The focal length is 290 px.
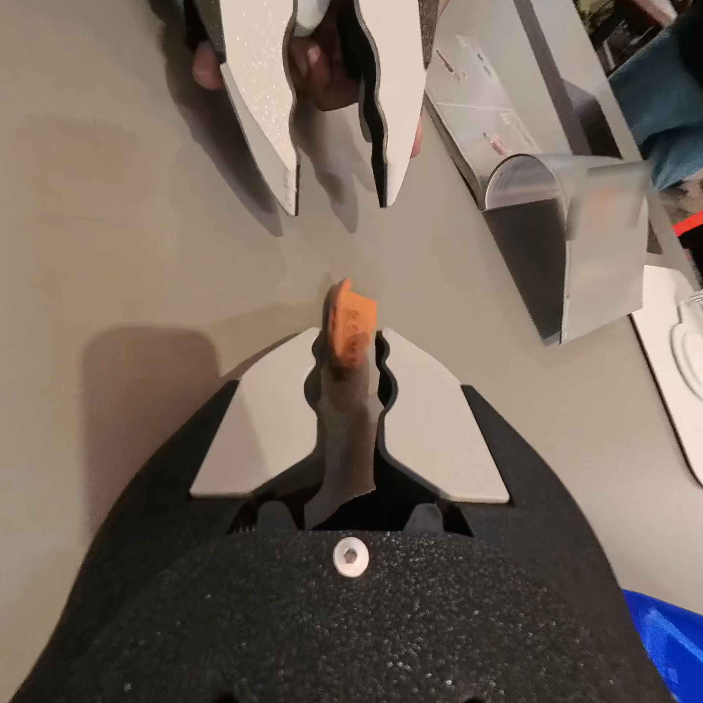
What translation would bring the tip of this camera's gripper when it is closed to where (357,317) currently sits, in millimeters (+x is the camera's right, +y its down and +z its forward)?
(4, -9, 9)

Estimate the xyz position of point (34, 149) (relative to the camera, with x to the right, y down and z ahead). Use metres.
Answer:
(-0.138, -0.088, 0.129)

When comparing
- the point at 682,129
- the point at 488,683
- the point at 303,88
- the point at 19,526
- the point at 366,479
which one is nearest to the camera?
the point at 488,683

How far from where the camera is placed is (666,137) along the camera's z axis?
2.161 ft

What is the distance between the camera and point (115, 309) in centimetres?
12.5

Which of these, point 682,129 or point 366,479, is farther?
point 682,129

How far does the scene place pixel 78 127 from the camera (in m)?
0.138

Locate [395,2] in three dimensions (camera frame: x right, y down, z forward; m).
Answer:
(0.018, -0.140, 0.118)

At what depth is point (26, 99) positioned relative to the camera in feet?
0.434

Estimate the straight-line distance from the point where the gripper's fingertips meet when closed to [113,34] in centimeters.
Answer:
20.5

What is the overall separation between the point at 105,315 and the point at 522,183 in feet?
1.001

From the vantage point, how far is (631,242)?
0.784 ft

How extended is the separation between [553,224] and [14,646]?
0.413 metres

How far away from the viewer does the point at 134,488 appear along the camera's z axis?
63 millimetres

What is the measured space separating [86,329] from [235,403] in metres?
0.084

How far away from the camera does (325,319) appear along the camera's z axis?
0.162 m

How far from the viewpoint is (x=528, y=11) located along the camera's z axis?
41.1 centimetres

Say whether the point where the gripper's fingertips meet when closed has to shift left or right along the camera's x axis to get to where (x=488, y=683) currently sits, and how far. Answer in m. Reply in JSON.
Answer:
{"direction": "right", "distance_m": 0.018}

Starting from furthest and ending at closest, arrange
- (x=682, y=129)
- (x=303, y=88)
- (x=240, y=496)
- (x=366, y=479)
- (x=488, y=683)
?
(x=682, y=129)
(x=303, y=88)
(x=366, y=479)
(x=240, y=496)
(x=488, y=683)

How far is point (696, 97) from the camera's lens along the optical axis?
2.553 ft

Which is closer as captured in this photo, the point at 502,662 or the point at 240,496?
the point at 502,662

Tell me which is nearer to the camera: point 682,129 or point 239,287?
point 239,287

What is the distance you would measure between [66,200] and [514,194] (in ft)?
0.980

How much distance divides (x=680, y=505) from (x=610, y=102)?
1.821 ft

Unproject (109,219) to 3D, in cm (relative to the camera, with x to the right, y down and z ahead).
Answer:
(-10.9, -5.9, 13.3)

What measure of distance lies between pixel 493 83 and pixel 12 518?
46.9 centimetres

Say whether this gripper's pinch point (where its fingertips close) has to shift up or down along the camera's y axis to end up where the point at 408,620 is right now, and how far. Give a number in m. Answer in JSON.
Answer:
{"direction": "down", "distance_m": 0.048}
